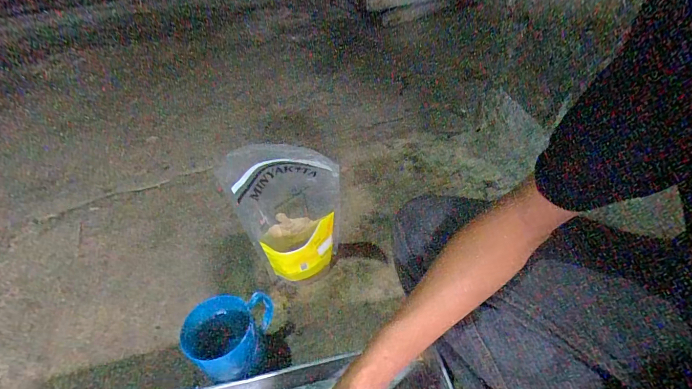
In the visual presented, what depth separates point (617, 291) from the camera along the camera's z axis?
37.3 centimetres

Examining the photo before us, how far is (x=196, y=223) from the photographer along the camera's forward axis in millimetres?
672

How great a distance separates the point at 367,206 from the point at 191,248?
0.319m

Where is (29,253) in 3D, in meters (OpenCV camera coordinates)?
(-0.543, 0.101, 0.635)

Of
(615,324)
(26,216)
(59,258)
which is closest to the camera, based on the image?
(615,324)

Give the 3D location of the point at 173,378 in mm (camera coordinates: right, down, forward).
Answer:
(-221, 237, 475)

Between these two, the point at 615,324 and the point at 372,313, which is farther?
the point at 372,313

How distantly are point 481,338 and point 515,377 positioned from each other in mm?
49

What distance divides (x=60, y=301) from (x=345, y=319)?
0.436 m

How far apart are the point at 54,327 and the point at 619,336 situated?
28.14 inches

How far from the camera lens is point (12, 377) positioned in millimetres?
487

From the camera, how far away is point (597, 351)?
0.373 m

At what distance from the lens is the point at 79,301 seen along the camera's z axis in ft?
1.853

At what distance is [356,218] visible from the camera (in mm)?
676

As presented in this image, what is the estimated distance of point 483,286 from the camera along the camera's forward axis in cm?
38.7

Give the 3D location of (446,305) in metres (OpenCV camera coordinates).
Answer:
(0.104, 0.115, 0.383)

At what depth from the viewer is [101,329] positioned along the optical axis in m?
0.530

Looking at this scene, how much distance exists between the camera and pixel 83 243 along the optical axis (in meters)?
0.646

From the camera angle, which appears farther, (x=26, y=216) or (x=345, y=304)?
(x=26, y=216)

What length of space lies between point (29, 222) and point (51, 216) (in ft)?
0.117

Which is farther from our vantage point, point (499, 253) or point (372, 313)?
point (372, 313)

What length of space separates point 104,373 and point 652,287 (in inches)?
25.49

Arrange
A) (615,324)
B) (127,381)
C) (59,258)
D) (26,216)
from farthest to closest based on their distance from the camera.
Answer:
(26,216) → (59,258) → (127,381) → (615,324)
